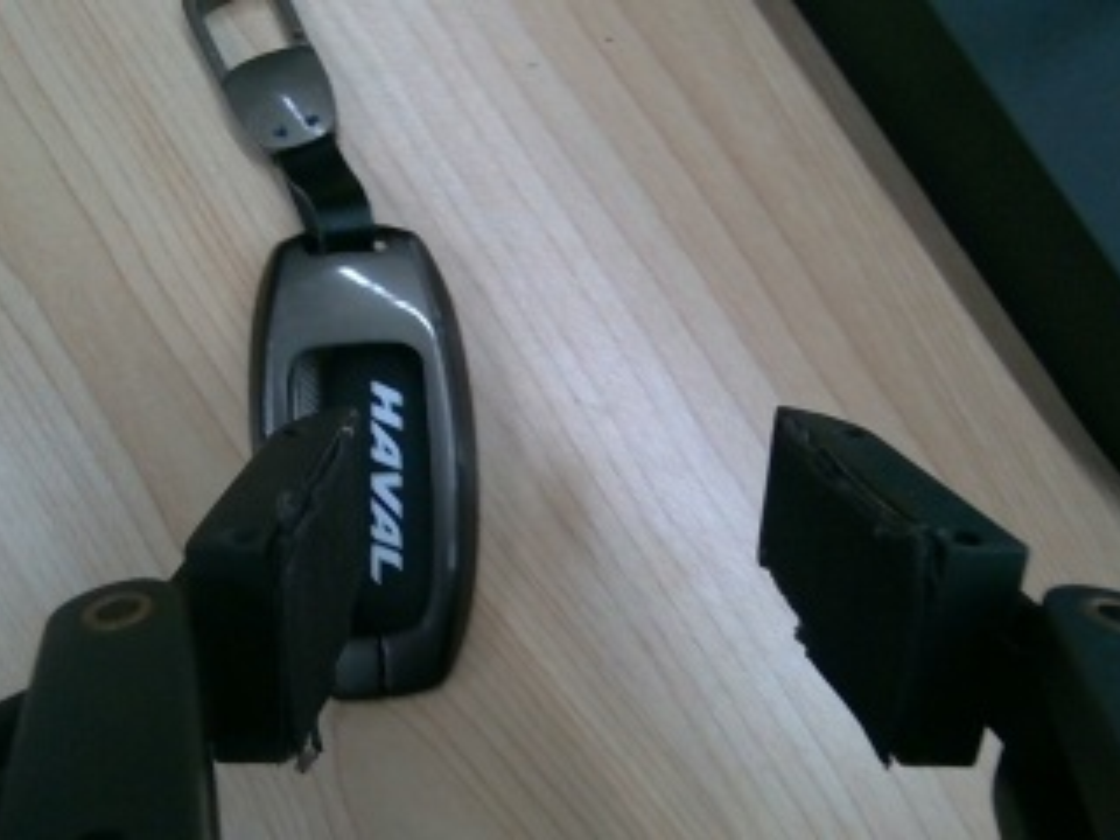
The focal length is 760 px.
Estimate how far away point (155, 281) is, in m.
0.156
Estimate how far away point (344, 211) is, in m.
0.142
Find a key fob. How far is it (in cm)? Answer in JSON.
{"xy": [358, 348], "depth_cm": 14.1}
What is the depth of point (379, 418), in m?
0.141
